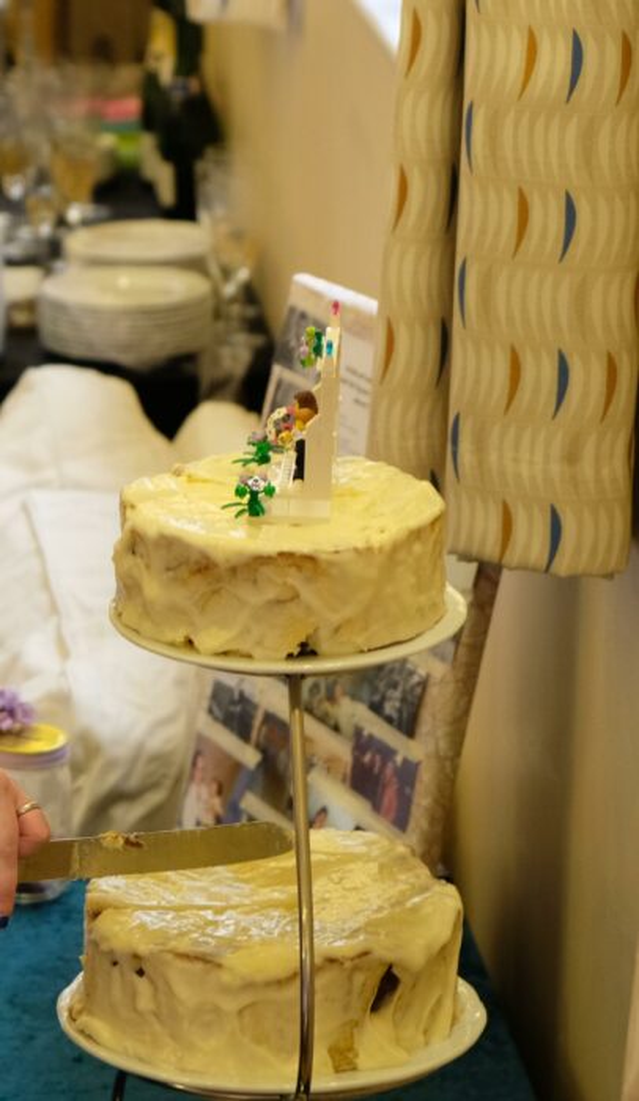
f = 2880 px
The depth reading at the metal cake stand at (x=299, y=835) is 1.77 metres.
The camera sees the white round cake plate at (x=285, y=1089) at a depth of 1.81 metres.
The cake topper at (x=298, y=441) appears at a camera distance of 1.79 metres.
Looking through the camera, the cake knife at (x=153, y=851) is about 1.79 metres away.
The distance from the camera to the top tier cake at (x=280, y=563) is 1.73 metres.
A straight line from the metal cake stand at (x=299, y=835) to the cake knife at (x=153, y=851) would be 0.09 metres long.
